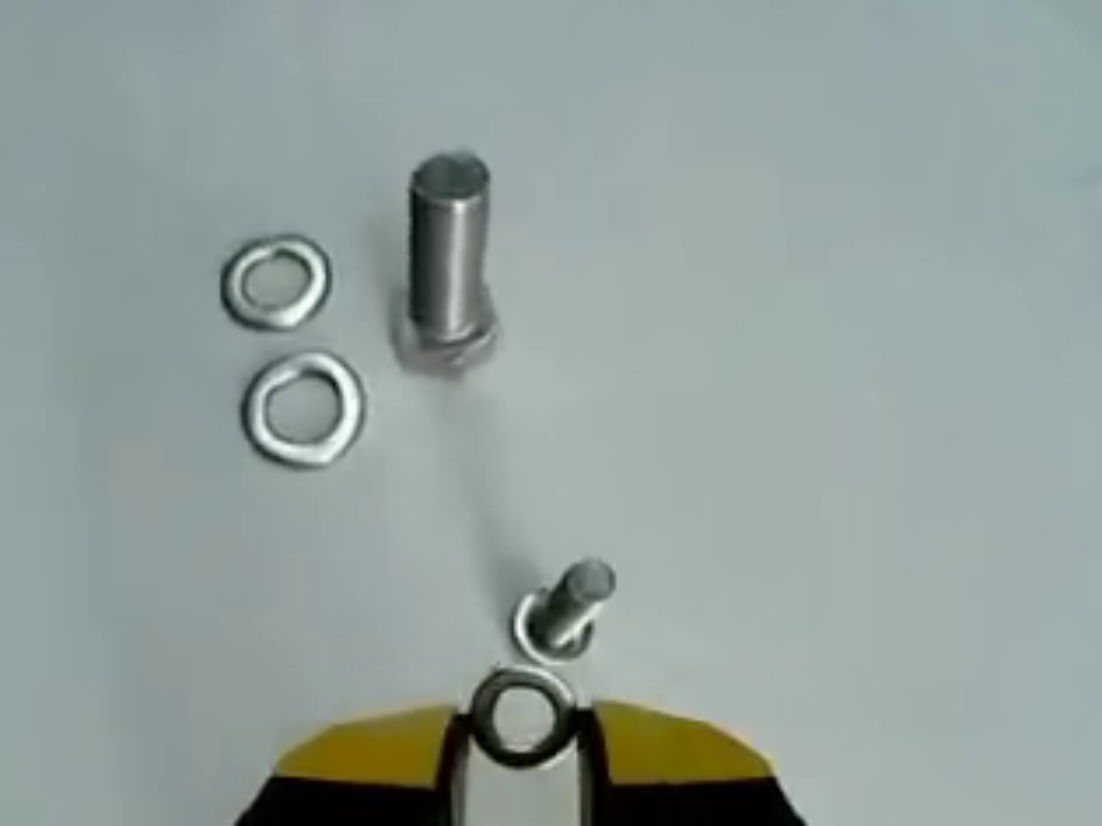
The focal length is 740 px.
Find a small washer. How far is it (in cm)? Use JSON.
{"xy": [309, 365], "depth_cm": 21.5}
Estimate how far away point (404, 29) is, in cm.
30.1
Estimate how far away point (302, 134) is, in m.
0.263
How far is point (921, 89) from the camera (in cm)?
32.4
